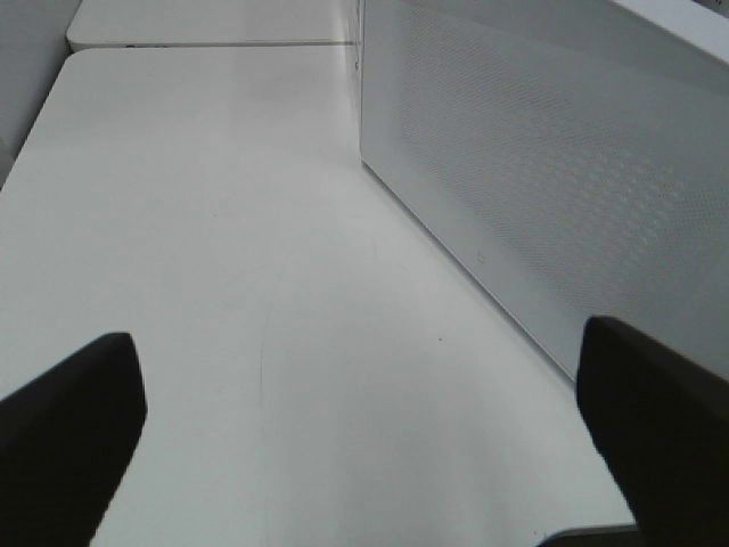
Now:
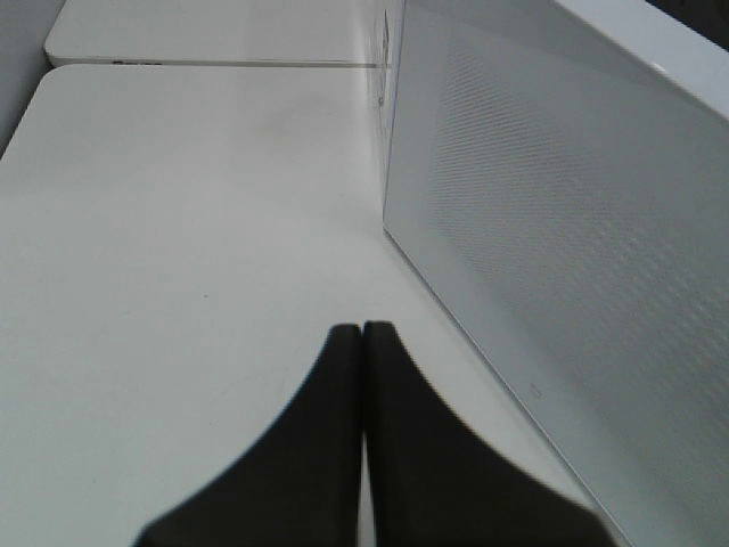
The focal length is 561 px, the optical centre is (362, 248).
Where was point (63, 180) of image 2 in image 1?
[90, 136]
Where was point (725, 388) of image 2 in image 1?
[592, 196]
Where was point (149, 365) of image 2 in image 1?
[171, 265]
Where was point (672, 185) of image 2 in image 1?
[544, 51]
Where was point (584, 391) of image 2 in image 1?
[512, 245]
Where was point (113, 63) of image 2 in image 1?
[126, 47]
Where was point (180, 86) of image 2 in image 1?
[185, 63]
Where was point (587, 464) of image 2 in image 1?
[521, 313]
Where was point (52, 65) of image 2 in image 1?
[73, 50]
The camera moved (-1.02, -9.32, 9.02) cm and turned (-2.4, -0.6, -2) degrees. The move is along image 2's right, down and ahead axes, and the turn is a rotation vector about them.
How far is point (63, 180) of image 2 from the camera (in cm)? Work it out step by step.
Same point in image 1: (90, 136)
Lens distortion: small
Corrected for the turn = (90, 136) rotated by (2.4, 0.6, 2) degrees = (99, 103)
Parallax in y = 103 - 180 = -77 px
Pixels from centre = 103 - 248 = -145 px
Depth = (focal length * move down - pixels from centre * move ahead) / parallax = (561 * (-9.32) - (-145) * 9.02) / (-77) = (-5228.52 - (-1307.9)) / (-77) = -3920.62 / (-77) = 50.9 cm
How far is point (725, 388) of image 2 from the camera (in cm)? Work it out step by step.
Same point in image 1: (592, 196)
Lens distortion: small
Corrected for the turn = (592, 196) rotated by (2.4, 0.6, 2) degrees = (602, 180)
Parallax in y = 180 - 388 = -208 px
Pixels from centre = 180 - 248 = -68 px
Depth = (focal length * move down - pixels from centre * move ahead) / parallax = (561 * (-9.32) - (-68) * 9.02) / (-208) = (-5228.52 - (-613.36)) / (-208) = -4615.16 / (-208) = 22.2 cm
